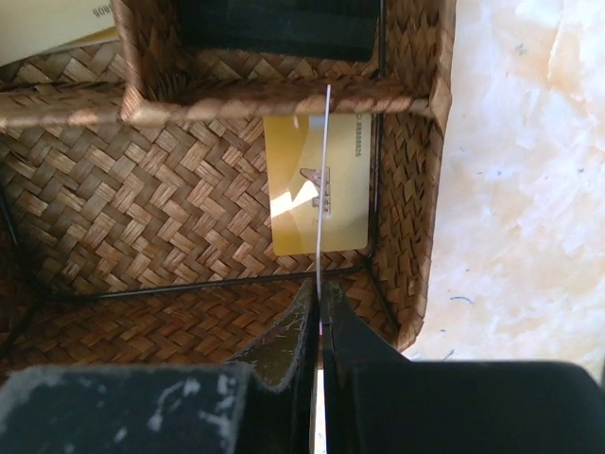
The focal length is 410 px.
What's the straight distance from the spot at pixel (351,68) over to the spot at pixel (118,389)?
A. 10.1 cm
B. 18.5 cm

B.

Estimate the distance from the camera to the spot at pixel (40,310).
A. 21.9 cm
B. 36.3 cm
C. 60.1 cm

A.

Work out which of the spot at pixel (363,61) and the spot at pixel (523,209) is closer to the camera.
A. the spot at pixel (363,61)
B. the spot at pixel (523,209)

A.

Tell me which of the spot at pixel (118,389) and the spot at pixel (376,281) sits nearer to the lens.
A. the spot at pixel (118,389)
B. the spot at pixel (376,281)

A.

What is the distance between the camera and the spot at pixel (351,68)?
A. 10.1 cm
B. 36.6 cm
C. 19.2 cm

C.

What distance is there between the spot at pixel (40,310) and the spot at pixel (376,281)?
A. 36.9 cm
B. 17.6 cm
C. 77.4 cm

B.

